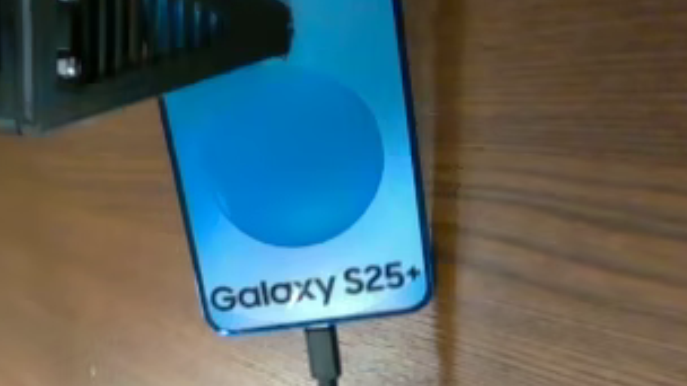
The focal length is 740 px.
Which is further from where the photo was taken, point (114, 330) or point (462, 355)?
point (114, 330)

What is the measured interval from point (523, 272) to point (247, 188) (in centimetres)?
8.4

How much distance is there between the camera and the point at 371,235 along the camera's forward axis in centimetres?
23.1

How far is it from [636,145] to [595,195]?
16 millimetres

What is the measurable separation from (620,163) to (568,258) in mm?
29

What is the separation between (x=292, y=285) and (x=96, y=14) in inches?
3.94

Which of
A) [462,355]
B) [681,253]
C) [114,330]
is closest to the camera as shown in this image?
[681,253]

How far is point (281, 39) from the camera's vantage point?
216 mm

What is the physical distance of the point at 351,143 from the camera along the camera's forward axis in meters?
0.227

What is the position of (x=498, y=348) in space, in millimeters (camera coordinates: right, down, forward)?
(46, 48, 233)

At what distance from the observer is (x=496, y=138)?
8.82 inches

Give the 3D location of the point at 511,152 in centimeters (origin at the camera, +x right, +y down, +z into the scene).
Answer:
(4.5, -1.1, 22.1)

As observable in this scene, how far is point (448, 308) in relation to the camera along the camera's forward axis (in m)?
0.244

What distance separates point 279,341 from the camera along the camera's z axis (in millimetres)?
314

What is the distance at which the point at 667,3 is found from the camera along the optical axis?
187 millimetres

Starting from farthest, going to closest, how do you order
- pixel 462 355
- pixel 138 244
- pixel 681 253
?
pixel 138 244, pixel 462 355, pixel 681 253

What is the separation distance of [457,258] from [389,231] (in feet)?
0.081

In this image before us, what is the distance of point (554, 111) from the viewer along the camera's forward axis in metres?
0.210

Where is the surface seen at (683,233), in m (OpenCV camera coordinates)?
(0.078, 0.010, 0.191)

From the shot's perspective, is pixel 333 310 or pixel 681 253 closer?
pixel 681 253

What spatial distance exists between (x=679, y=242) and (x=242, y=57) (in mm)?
120

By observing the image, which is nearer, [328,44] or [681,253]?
[681,253]

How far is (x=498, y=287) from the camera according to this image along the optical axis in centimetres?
23.0
